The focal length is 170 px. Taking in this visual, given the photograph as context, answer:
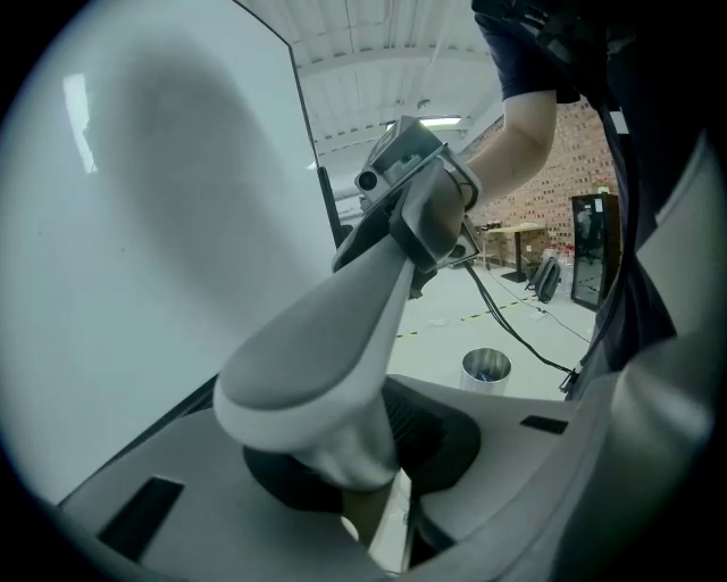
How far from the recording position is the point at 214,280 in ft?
0.499

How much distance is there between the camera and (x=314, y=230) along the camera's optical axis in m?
0.351

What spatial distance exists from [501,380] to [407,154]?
2.850 ft

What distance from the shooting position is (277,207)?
257 mm

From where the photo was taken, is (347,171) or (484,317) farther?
(347,171)

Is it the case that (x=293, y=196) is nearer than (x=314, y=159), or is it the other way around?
(x=293, y=196)

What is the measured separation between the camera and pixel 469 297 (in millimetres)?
1950

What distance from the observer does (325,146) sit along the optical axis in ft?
8.547

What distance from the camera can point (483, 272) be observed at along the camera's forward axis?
2.662 meters

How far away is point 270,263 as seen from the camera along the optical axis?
0.761 feet

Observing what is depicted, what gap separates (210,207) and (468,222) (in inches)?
11.11

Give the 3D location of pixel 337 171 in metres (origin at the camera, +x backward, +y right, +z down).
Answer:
(-3.131, -0.409, -2.313)

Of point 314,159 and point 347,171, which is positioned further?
point 347,171

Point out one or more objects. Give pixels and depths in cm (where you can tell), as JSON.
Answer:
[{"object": "handle", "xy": [341, 330]}, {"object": "silver trash can", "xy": [487, 365], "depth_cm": 74.2}]

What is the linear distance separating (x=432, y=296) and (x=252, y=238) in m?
2.414

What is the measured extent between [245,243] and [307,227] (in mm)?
153

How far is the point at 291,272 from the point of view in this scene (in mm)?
270

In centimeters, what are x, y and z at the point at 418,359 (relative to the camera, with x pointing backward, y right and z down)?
(-121.3, 46.5, 58.3)
